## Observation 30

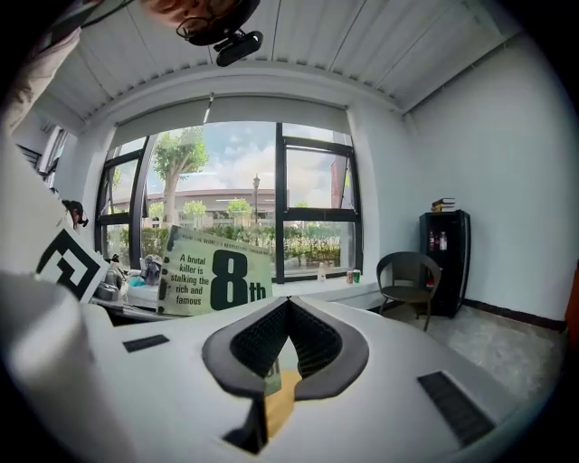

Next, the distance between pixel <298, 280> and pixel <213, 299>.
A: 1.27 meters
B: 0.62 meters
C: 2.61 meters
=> A
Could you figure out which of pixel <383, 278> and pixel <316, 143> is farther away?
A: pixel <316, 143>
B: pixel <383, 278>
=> A
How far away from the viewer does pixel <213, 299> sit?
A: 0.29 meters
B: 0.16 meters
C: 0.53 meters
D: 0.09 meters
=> B
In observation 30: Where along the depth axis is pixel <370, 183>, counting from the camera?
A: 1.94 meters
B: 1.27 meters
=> B
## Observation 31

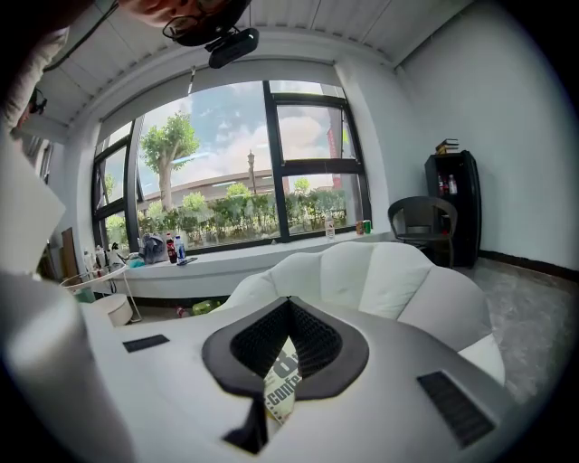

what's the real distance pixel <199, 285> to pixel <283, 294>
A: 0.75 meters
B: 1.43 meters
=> A
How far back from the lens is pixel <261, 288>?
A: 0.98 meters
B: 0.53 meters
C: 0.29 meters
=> B
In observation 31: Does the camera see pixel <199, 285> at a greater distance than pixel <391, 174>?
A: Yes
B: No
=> B
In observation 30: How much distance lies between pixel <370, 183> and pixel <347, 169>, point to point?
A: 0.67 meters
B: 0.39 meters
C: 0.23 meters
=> B
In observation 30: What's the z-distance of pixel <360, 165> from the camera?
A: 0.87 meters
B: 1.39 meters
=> B
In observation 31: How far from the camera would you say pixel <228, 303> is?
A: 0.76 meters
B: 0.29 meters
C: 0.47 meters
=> C
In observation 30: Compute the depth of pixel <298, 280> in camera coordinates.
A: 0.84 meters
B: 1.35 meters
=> B
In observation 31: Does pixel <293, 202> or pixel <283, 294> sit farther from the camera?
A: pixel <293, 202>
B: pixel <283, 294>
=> A
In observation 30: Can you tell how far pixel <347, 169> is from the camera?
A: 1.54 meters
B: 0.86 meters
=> A
